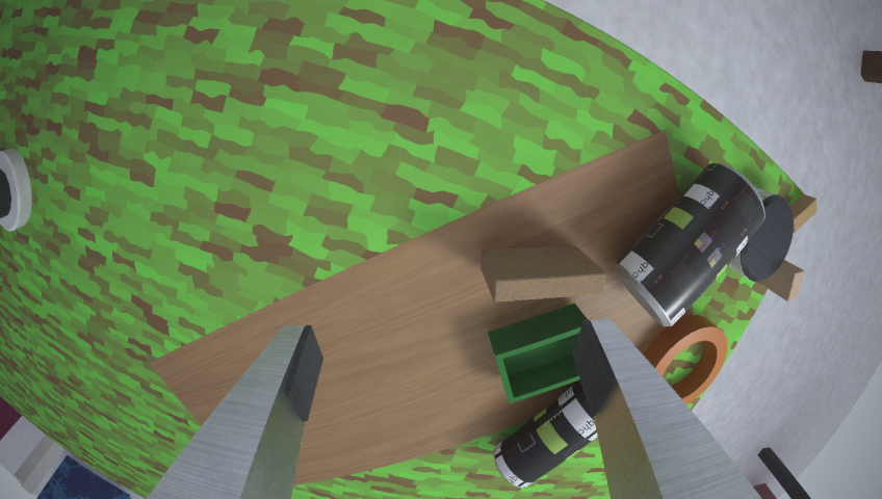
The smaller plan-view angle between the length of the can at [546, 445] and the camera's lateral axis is 48°.
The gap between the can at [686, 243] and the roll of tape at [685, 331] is 5.3 cm.
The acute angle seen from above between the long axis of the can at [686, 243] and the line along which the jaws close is 44°.
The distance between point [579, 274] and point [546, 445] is 16.9 cm.
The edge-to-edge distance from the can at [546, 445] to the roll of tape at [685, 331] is 2.4 cm.
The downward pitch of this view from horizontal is 70°.
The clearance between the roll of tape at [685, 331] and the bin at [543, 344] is 7.3 cm.
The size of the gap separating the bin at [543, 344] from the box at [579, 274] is 3.6 cm.
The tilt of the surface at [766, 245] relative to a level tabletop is 0°.
